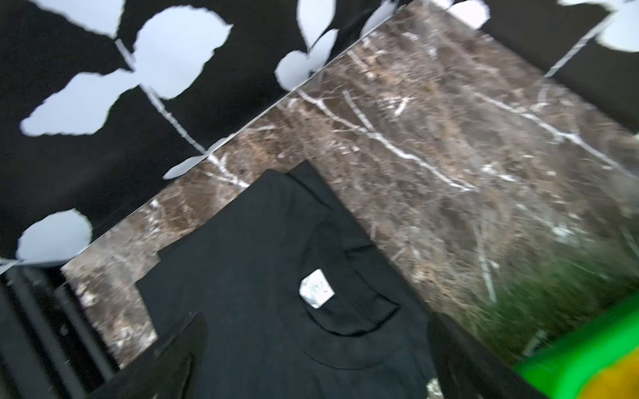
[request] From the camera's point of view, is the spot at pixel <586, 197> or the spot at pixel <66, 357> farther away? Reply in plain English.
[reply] The spot at pixel <586, 197> is more distant.
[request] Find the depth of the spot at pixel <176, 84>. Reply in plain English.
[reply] 9.6 inches or so.
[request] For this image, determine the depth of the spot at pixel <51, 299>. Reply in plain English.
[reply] Roughly 9.6 inches from the viewpoint.
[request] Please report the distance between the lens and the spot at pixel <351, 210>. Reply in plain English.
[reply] The spot at pixel <351, 210> sits about 11.7 inches away.
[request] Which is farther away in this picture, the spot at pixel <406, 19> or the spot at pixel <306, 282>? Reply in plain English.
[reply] That's the spot at pixel <406, 19>.
